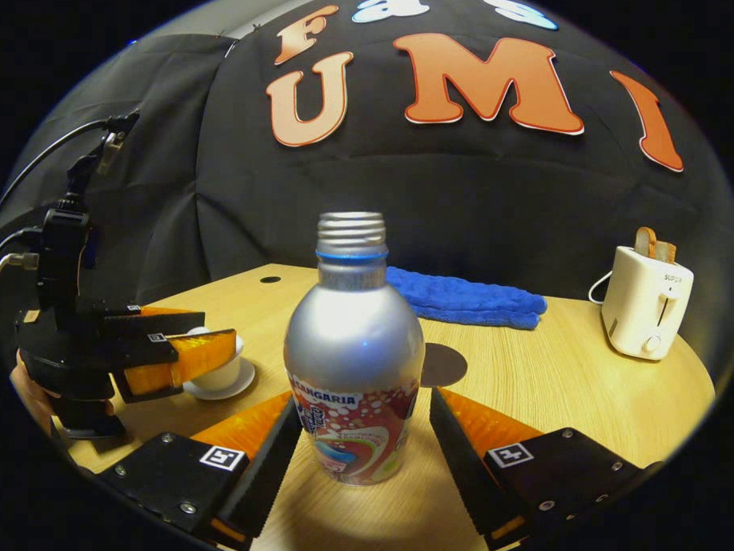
est. distance the spot at (550, 225) to the table at pixel (554, 389):
32.7 cm
the spot at (272, 353) ↔ the spot at (376, 271) distance:
25.8 cm
the spot at (234, 351) / the spot at (434, 295) distance:
30.6 cm
measured depth of the spot at (338, 335):
8.9 cm
camera range gap the table at pixel (554, 389) over the spot at (376, 271):
10.7 cm
the spot at (447, 403) camera depth:
12.3 cm
distance camera to the spot at (272, 353):
29.4 cm
the spot at (447, 403) / the spot at (338, 335) distance:
8.6 cm
